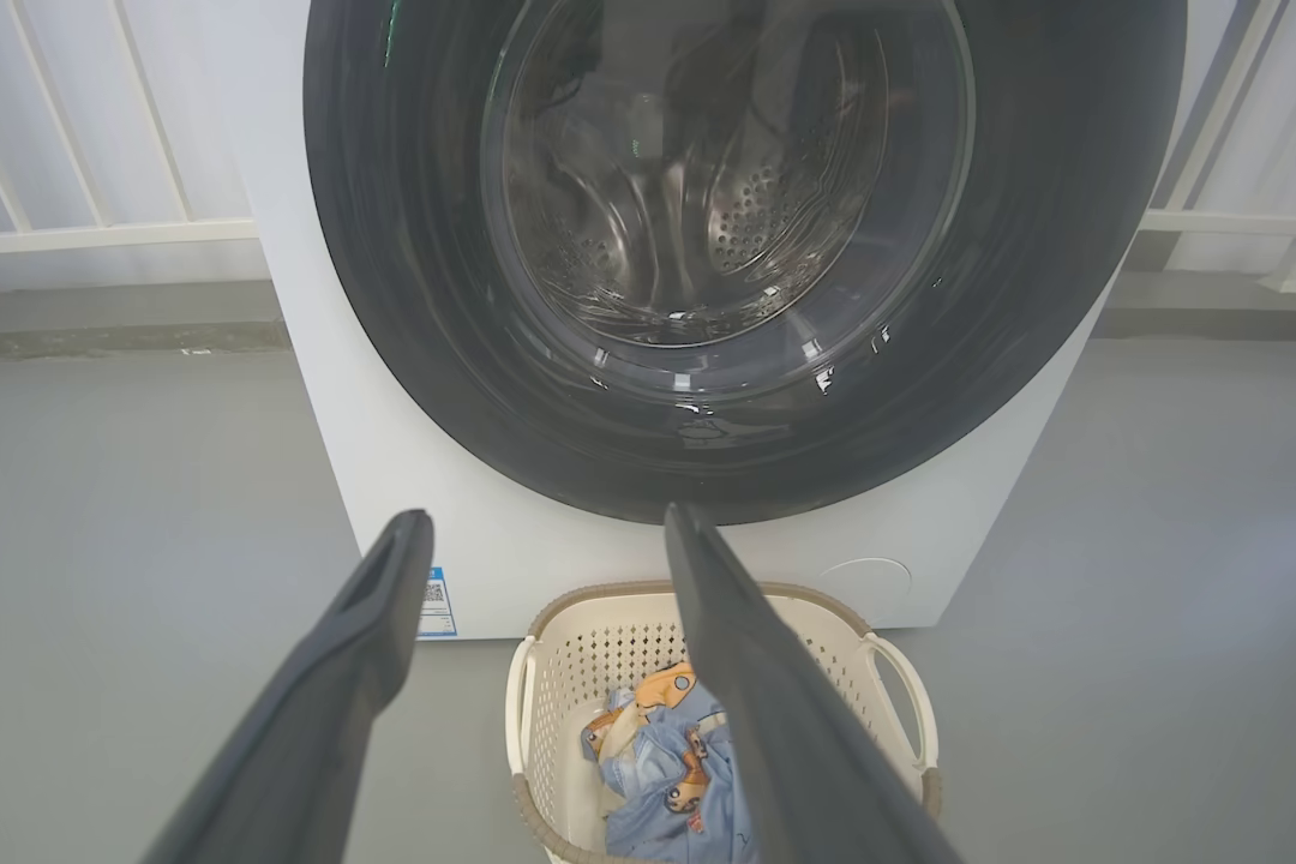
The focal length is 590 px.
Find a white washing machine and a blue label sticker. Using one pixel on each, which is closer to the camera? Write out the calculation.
White washing machine: at (696, 241), depth ≈ 42.9 cm
Blue label sticker: at (447, 631), depth ≈ 59.5 cm
Compare the depths: 42.9 < 59.5
Answer: white washing machine
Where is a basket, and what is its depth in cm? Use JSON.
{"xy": [606, 637], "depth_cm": 53.1}
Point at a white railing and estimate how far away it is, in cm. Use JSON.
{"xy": [1198, 223], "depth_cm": 124.5}
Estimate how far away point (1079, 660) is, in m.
0.582
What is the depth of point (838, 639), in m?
0.487
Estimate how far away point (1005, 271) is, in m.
0.351
